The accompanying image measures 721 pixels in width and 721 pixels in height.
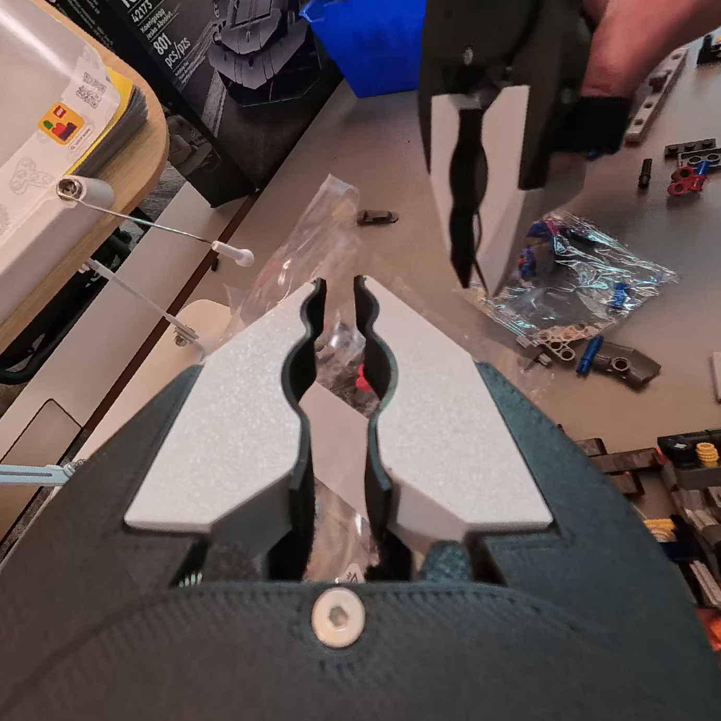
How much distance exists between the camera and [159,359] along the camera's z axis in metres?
0.39

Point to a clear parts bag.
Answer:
(332, 345)

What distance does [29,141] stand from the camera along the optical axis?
0.619ft

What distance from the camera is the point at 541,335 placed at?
9.63 inches

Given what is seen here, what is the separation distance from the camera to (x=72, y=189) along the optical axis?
0.623ft

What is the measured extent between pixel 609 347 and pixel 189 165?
430 mm

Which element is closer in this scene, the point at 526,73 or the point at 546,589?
the point at 546,589

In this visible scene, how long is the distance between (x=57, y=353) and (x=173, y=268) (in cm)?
18.0

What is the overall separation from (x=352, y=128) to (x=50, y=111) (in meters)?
0.31

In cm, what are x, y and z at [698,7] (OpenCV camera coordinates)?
(13.0, -13.7, 15.6)

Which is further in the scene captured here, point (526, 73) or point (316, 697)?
point (526, 73)

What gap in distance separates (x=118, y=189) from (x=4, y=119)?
5.6 centimetres

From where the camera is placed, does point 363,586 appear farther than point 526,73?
No

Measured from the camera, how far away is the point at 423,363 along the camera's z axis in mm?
96

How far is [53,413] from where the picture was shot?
0.43m

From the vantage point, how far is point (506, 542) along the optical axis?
2.54 inches

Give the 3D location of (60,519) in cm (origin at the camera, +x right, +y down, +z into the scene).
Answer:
(-4.6, 2.4, 6.4)

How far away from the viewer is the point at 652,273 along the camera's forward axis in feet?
0.77
